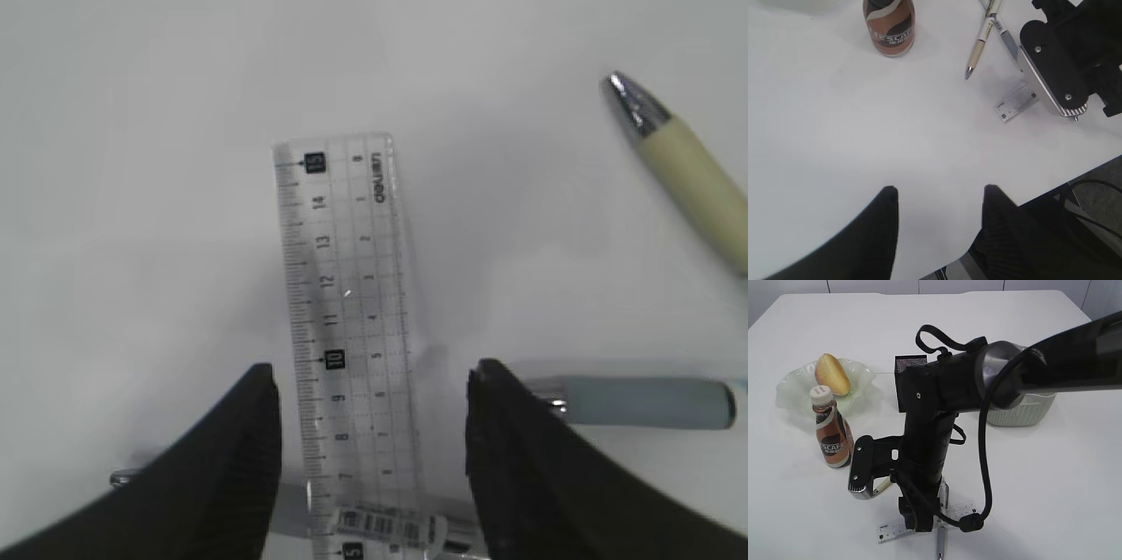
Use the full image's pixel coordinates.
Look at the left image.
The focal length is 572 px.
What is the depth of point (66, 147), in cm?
14.9
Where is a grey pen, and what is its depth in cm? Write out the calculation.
Pixel: (637, 400)
Edge pixels: (630, 425), (631, 377)
Apparent span = √((631 − 630)² + (425 − 377)²) = 48 px
Physical span ≈ 1.2 cm
Distance from the camera = focal length × physical span ÷ apparent span = 572 × 1.2 ÷ 48 = 14.3 cm
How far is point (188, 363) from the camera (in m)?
0.155
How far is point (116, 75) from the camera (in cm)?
14.6
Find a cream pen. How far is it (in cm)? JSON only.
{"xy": [689, 175], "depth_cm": 13.1}
